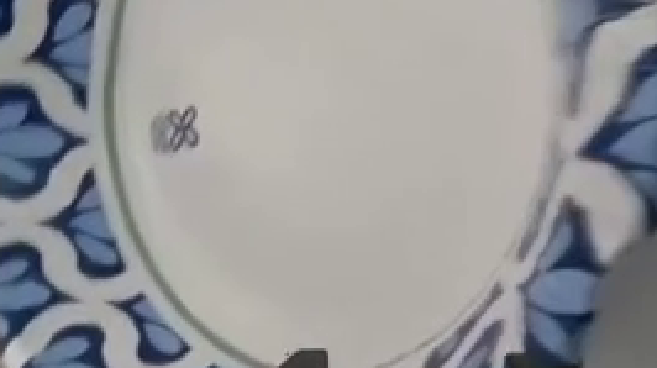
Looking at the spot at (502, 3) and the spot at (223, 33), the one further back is the spot at (223, 33).
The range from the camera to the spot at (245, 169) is 8.2 in.
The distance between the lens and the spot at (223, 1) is 8.2 in.
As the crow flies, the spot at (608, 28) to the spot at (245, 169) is 4.4 in.
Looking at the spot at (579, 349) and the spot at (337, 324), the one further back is the spot at (337, 324).
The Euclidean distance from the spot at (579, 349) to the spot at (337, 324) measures 3.1 in.
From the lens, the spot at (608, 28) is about 4.8 in away.
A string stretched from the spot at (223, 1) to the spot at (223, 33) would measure 0.3 in.
